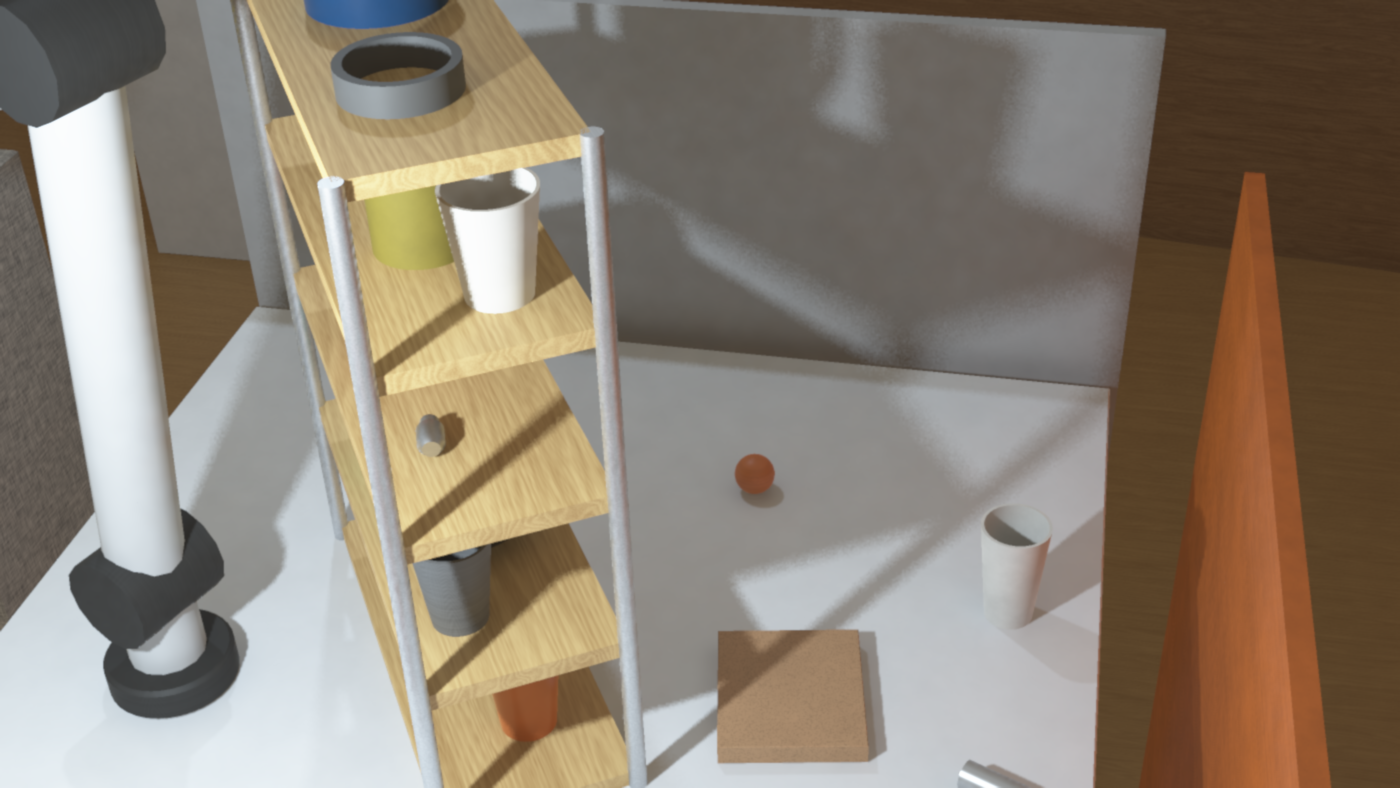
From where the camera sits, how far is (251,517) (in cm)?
182.8

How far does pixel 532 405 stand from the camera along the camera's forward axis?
4.665 feet

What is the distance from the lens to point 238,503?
1.848m

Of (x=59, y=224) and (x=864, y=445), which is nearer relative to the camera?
(x=59, y=224)

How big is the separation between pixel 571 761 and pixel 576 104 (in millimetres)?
781

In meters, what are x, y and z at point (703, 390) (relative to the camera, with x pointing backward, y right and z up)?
(-1.996, 0.004, 0.004)

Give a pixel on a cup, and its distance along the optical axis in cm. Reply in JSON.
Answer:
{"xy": [493, 237], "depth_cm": 120.7}

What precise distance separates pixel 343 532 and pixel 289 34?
0.638 meters

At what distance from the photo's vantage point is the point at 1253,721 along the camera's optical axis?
1.349 metres

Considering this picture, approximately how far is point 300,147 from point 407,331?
12.77 inches

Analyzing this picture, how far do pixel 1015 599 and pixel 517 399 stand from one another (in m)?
0.526

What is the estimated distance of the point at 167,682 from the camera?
1578 millimetres

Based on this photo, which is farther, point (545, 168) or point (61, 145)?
point (545, 168)

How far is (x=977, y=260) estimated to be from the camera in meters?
1.948

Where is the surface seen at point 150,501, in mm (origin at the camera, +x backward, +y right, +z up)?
(-1467, -468, -92)

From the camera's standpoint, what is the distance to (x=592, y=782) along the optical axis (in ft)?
4.886

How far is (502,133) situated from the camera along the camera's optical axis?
3.768 feet
